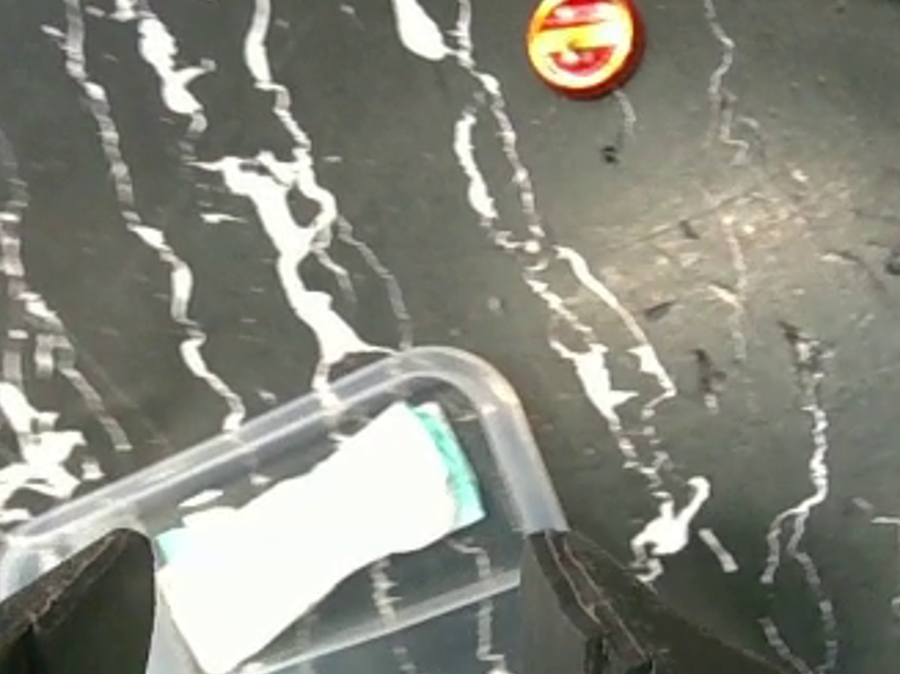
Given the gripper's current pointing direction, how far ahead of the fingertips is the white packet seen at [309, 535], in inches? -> The white packet seen at [309, 535] is 3.1 inches ahead.
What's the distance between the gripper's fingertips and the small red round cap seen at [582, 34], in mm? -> approx 153 millimetres
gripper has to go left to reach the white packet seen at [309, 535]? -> yep
